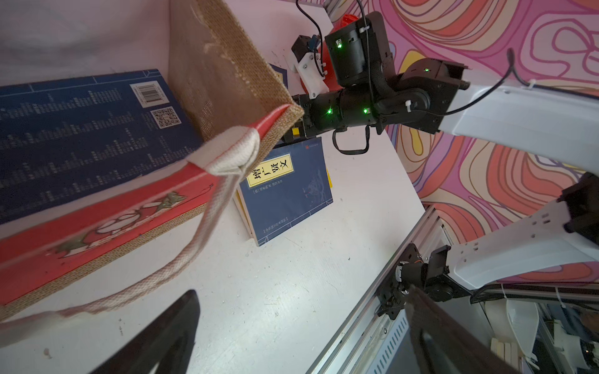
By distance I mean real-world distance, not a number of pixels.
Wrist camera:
The direct distance between the spot at (x=319, y=354) and the spot at (x=533, y=174) works out to 24.9 inches.
As the crow flies, the spot at (x=277, y=342) to the spot at (x=124, y=109) is 14.2 inches.
The spot at (x=481, y=176) lies at roughly 23.1 inches from the camera.
From the spot at (x=452, y=218) to the spot at (x=481, y=176) it is 6.2 inches.
The camera sees the spot at (x=452, y=218) at a depth of 26.8 inches.
Looking through the camera, the spot at (x=124, y=109) is about 9.2 inches away.
The distance between the lens and the spot at (x=533, y=174) is 20.2 inches.
Of the two, the spot at (x=331, y=46) and the spot at (x=319, y=354), the farther is the spot at (x=319, y=354).
